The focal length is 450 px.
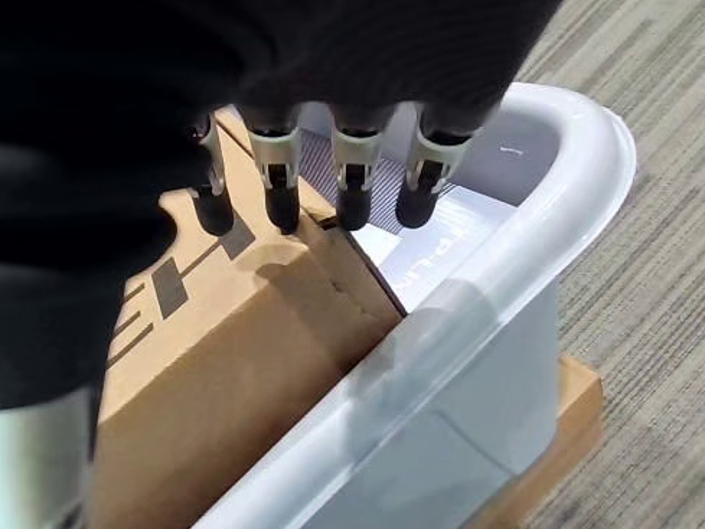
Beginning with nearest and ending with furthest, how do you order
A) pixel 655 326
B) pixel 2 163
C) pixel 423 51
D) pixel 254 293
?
1. pixel 2 163
2. pixel 423 51
3. pixel 254 293
4. pixel 655 326

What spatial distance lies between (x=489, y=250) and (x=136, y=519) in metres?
0.176

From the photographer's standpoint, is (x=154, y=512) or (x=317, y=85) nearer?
(x=317, y=85)

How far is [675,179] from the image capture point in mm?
731

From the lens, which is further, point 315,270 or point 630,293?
point 630,293

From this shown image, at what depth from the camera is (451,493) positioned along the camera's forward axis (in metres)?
0.245

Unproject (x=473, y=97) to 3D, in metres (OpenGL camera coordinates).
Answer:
(0.022, 0.032, -0.096)

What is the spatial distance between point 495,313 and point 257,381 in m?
0.091

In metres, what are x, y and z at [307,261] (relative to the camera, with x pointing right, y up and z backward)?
(-0.016, 0.001, -0.163)

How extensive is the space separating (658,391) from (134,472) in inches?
23.85

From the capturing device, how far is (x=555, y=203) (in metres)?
0.179

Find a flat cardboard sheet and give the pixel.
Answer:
[580, 411]

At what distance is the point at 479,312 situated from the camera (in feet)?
0.539

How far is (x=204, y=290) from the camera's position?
165 mm

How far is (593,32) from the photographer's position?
973 millimetres

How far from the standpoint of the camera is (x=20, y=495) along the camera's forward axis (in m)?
0.055

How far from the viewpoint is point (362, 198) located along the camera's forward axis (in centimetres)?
15.1

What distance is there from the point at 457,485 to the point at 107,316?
235mm
